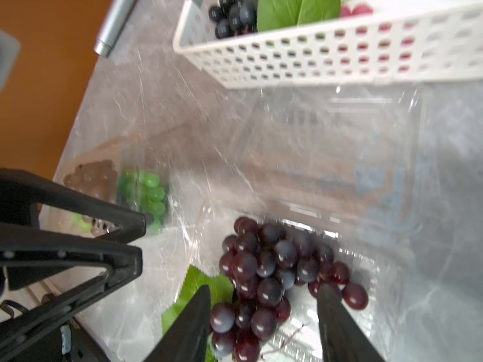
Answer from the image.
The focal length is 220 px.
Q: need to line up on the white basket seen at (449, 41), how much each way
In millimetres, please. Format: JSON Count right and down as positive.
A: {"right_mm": 120, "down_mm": -95}
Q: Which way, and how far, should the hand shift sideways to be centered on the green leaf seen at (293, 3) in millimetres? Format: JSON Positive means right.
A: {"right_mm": 23}
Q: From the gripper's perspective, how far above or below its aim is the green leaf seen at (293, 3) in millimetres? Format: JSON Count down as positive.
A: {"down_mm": -123}
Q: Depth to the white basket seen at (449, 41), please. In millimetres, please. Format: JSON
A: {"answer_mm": 142}
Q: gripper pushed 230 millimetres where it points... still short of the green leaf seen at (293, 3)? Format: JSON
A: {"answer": false}
